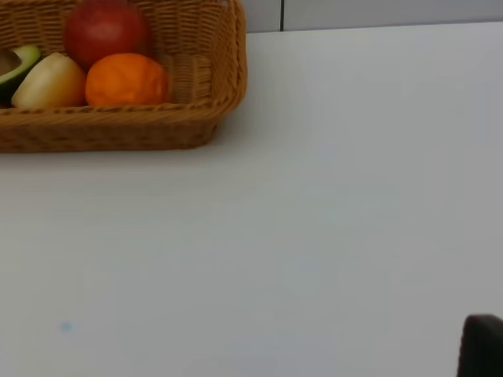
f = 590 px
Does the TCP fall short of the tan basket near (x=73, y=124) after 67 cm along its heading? No
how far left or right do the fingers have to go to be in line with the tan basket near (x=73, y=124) 0.110 m left
